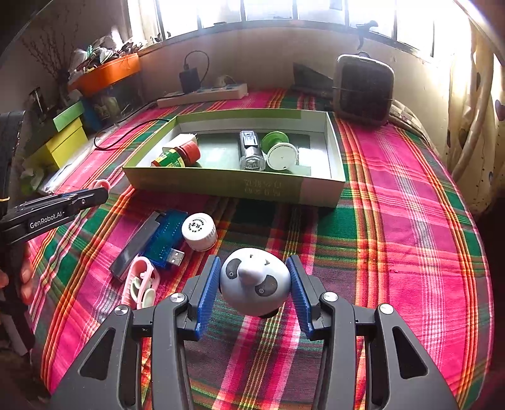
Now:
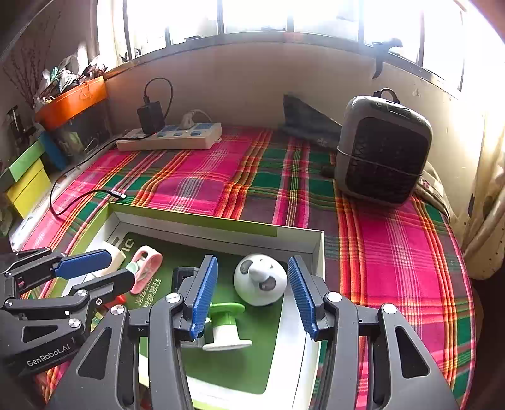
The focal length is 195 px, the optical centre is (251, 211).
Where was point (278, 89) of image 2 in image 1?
[288, 60]
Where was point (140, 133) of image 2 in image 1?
[179, 93]
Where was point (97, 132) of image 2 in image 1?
[132, 99]
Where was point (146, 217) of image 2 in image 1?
[210, 120]
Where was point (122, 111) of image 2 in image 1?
[155, 82]
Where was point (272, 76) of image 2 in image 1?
[284, 51]
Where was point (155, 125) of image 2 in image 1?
[193, 86]
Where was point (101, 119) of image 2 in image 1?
[135, 89]
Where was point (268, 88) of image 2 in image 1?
[281, 59]
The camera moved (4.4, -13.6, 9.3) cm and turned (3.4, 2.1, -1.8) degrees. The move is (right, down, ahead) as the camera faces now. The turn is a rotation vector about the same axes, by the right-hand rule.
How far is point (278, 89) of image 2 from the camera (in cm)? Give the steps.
In image 1: (288, 60)
Lens distortion: too large to triangulate
Depth ≈ 32.9 cm
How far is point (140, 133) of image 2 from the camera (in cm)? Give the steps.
In image 1: (179, 93)
Lens distortion: too large to triangulate
Depth ≈ 37.8 cm
